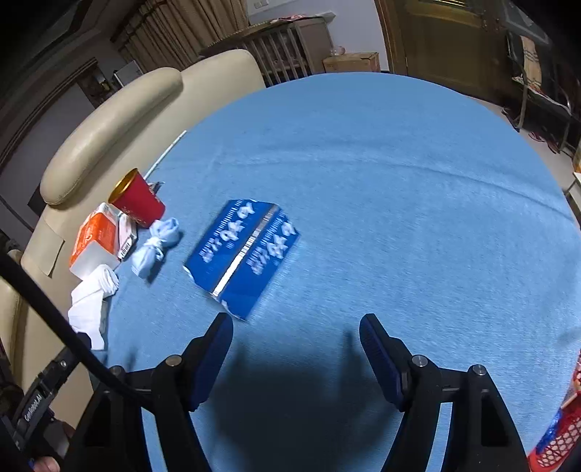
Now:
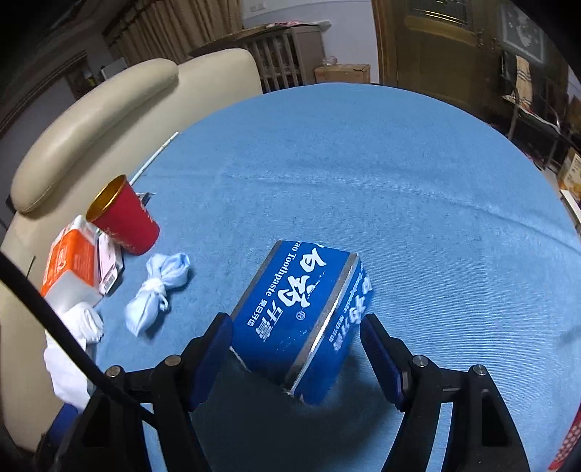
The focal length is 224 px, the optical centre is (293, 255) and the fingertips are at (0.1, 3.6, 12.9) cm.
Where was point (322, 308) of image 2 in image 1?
[246, 241]
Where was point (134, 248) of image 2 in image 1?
[145, 222]
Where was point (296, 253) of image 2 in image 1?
[238, 207]
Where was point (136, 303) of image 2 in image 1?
[138, 253]
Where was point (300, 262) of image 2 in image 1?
[237, 212]
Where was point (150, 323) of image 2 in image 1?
[149, 267]
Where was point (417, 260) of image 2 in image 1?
[342, 212]
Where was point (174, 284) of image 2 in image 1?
[168, 241]
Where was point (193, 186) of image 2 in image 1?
[191, 173]
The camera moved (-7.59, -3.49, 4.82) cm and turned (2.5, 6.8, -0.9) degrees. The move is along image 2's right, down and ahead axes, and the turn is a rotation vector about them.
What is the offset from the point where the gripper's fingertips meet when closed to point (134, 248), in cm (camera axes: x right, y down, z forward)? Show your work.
In image 1: (145, 222)
Lens distortion: too large to triangulate
Depth by eye ≈ 21.7 cm
Right of the camera ≈ -18.9 cm
Down from the camera ≈ -0.8 cm
From the fingertips = (right, down, depth) - fingertips = (-18.9, -0.8, 21.7) - (0.1, 3.6, 12.9) = (-19.0, -4.4, 8.8) cm
Between the fingers? no
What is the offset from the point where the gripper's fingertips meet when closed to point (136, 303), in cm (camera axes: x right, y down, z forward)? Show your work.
In image 1: (138, 253)
Lens distortion: too large to triangulate
Depth by eye ≈ 14.3 cm
Right of the camera ≈ -12.6 cm
Down from the camera ≈ 3.8 cm
From the fingertips = (right, down, depth) - fingertips = (-12.6, 3.8, 14.3) - (0.1, 3.6, 12.9) = (-12.7, 0.2, 1.4) cm
Between the fingers? no
